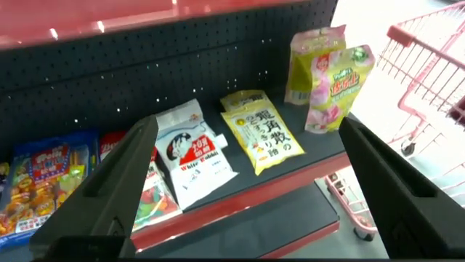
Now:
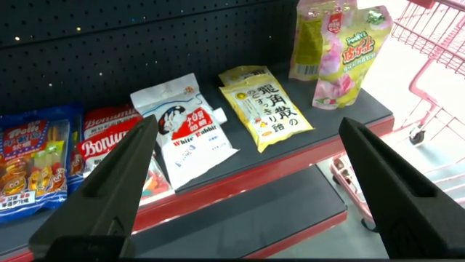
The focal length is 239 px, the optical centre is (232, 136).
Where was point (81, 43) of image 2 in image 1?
[99, 79]
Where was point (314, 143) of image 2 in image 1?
[305, 166]
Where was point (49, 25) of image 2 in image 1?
[74, 66]
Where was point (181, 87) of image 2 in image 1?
[187, 115]
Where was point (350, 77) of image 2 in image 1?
[338, 106]
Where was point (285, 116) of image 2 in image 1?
[279, 141]
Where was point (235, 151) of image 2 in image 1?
[235, 174]
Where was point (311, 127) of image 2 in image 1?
[303, 151]
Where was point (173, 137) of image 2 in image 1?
[180, 163]
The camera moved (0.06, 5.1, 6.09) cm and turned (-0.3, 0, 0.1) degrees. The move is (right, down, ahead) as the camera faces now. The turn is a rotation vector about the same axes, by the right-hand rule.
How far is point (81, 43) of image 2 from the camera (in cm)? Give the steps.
Match in image 1: (99, 79)
Lens distortion: small
Without the rotation = (99, 79) rotated by (0.3, 0, -0.1) degrees = (99, 78)
Shift in y = 78 - 43 = 35 px
Pixels from centre = 78 - 136 = -58 px
Depth = (focal length * move down - pixels from centre * move ahead) / shift = (239 * 5.1 - (-58) * 6.09) / 35 = (1218.9 - (-353.22)) / 35 = 1572.12 / 35 = 44.9 cm
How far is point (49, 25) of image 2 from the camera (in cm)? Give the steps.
Match in image 1: (74, 66)
Lens distortion: small
Without the rotation = (74, 66) rotated by (0.3, 0, -0.1) degrees = (74, 65)
Shift in y = 65 - 25 = 40 px
Pixels from centre = 65 - 136 = -71 px
Depth = (focal length * move down - pixels from centre * move ahead) / shift = (239 * 5.1 - (-71) * 6.09) / 40 = (1218.9 - (-432.39)) / 40 = 1651.29 / 40 = 41.3 cm
